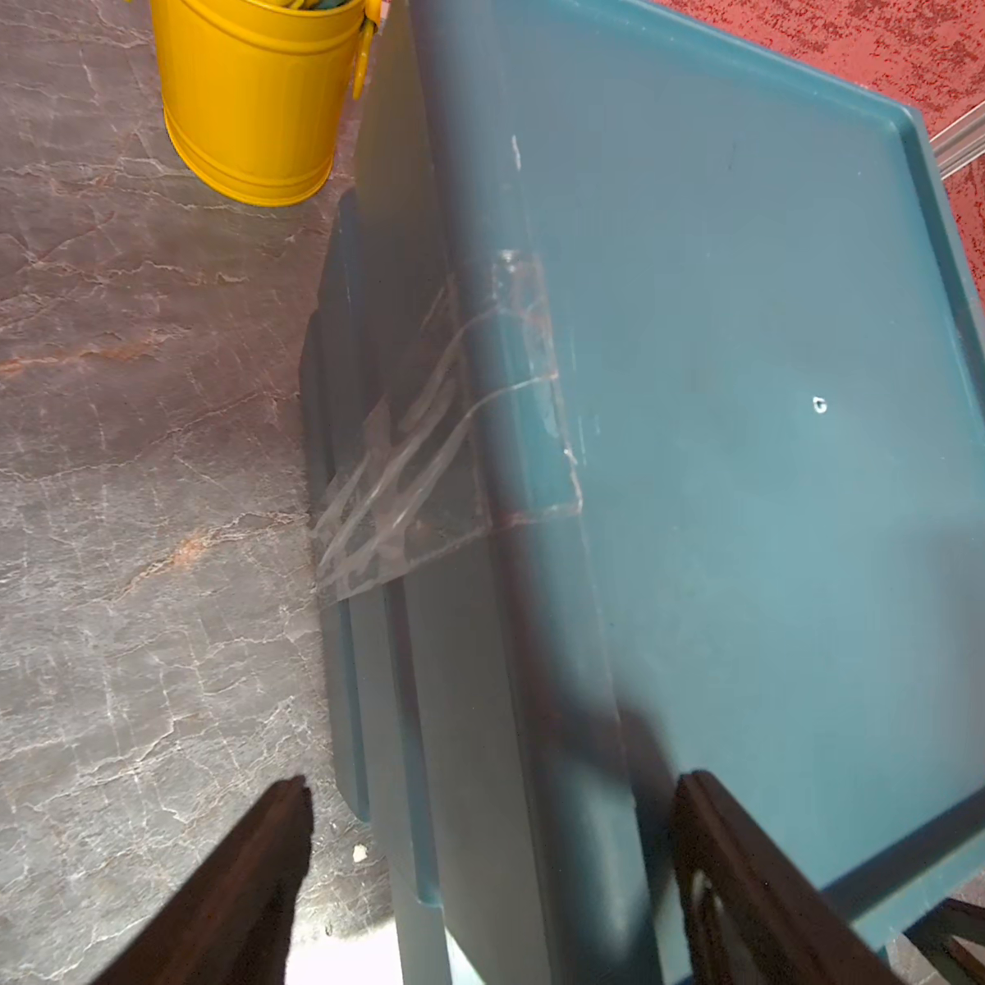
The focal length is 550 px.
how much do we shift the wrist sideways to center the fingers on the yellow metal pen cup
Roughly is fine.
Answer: 0.10 meters to the left.
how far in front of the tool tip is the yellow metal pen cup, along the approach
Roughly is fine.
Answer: 0.23 meters.
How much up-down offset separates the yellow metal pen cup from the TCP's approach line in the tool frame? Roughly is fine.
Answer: 0.13 meters up.
